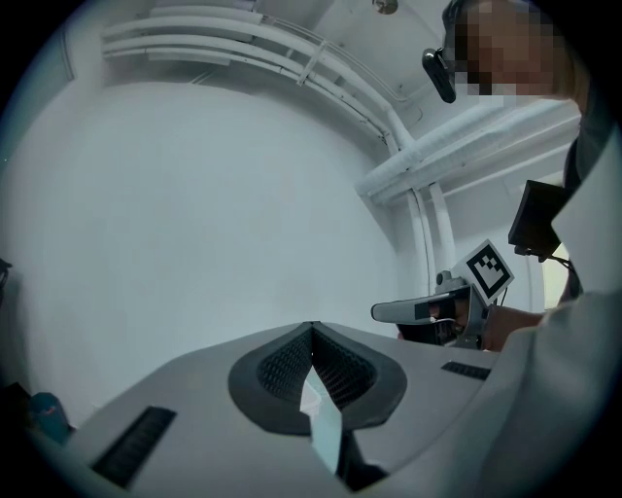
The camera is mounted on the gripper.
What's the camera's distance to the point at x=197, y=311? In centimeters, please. Roughly 43.1 centimeters
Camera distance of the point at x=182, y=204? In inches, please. Roughly 18.9 inches
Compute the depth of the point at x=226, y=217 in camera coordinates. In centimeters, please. Roughly 57.0 centimeters
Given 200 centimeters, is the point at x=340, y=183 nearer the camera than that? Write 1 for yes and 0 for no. 1
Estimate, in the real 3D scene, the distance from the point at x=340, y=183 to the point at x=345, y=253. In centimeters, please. Roughly 53.1 centimeters
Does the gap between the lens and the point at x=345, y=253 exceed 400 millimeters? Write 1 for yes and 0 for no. 1
